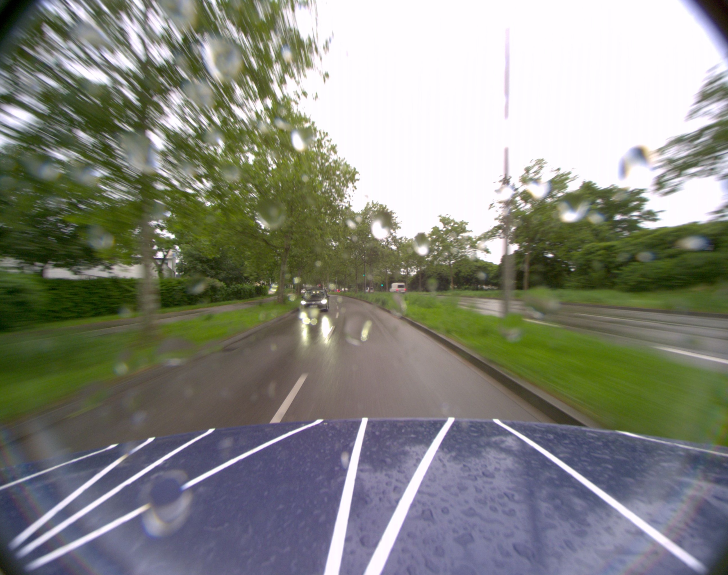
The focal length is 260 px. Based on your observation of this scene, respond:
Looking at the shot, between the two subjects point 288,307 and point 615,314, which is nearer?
point 615,314

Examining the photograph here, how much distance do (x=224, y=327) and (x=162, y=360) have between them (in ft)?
16.2

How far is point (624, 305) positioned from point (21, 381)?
21.1 metres

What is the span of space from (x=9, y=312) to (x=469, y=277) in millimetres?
47802

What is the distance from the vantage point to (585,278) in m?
27.4

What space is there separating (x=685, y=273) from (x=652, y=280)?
185 centimetres

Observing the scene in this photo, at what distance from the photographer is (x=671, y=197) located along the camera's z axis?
10129 millimetres

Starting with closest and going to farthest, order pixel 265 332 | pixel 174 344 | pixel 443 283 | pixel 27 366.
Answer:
pixel 27 366
pixel 174 344
pixel 265 332
pixel 443 283

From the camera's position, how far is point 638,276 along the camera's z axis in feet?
65.5

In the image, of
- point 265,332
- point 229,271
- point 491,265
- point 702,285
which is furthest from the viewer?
point 491,265

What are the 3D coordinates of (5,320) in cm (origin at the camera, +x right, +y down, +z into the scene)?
(-1283, 108, 912)

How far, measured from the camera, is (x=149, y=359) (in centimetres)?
578

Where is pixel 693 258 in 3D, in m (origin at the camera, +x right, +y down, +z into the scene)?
(22.34, -2.17, 17.38)

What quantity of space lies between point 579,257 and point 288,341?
31584mm

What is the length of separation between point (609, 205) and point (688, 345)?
31.4 m

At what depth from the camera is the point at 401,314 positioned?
40.7ft

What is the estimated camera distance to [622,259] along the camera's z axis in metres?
22.7

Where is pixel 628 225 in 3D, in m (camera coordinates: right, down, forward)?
(29.17, -7.21, 28.31)

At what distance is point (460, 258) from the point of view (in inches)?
1603

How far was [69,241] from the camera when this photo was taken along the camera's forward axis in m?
14.1

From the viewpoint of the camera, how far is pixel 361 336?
28.1 ft

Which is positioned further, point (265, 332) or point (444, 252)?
point (444, 252)

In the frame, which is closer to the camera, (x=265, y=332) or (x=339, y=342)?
(x=339, y=342)
